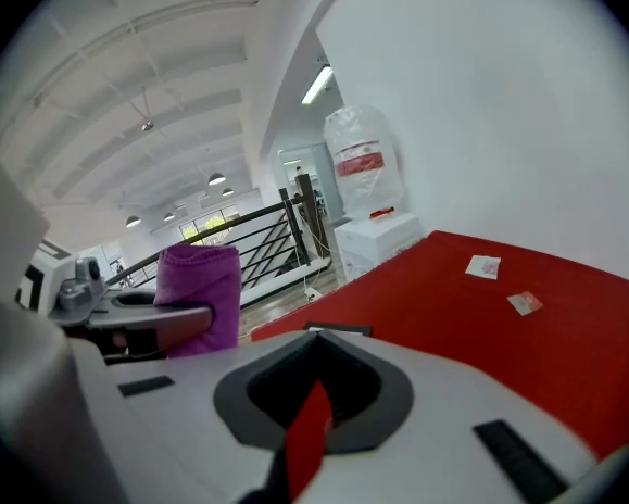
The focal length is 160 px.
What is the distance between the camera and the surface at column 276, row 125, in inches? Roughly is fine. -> 79 in.
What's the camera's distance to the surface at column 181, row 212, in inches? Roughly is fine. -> 179 in.
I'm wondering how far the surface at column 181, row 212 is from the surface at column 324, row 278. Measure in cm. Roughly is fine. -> 544 cm.
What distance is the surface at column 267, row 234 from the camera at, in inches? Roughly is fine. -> 99 in.
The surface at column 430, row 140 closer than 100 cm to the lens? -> Yes.
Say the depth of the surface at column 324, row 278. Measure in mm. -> 2111 mm.
